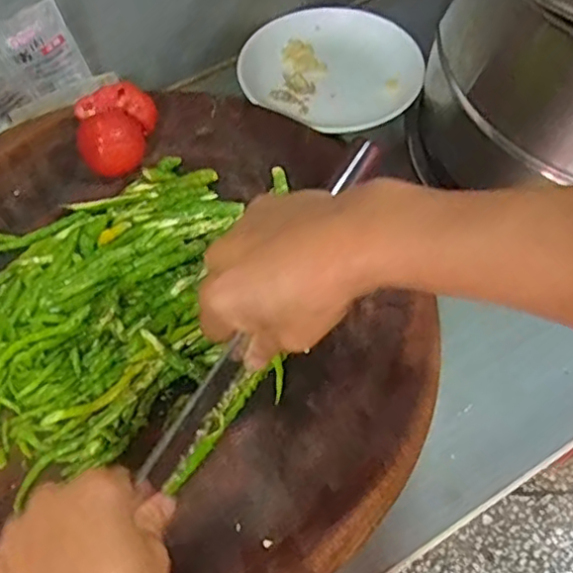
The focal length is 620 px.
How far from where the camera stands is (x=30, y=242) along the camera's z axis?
47.9 cm

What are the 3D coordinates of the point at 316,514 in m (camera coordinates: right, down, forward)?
(0.019, 0.148, 0.396)

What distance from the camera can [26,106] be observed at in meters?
0.521

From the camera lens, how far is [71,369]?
0.431 metres

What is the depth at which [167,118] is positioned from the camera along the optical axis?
543 mm

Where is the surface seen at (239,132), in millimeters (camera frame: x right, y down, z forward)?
(-40, -131, 541)

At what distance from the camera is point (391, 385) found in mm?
442

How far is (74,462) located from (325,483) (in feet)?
0.547

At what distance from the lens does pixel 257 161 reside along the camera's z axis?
53.1 cm

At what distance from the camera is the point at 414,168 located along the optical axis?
585 mm

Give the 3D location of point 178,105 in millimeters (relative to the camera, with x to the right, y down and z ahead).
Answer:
(-94, -156, 549)

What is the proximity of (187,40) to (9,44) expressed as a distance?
0.190 m

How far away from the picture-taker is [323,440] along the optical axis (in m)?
0.422

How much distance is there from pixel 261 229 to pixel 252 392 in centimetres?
15.5

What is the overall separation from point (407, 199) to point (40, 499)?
0.219 meters

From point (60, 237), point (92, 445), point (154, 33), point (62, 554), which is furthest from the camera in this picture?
point (154, 33)

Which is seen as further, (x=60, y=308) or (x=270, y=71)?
(x=270, y=71)

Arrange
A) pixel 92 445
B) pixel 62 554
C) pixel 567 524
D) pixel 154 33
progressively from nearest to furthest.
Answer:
pixel 62 554
pixel 92 445
pixel 154 33
pixel 567 524

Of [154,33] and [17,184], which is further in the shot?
[154,33]

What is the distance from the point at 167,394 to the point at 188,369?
2.4 cm

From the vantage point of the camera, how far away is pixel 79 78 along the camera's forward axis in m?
0.523

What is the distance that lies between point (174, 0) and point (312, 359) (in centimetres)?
35.5

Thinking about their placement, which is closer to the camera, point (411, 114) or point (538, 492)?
point (411, 114)
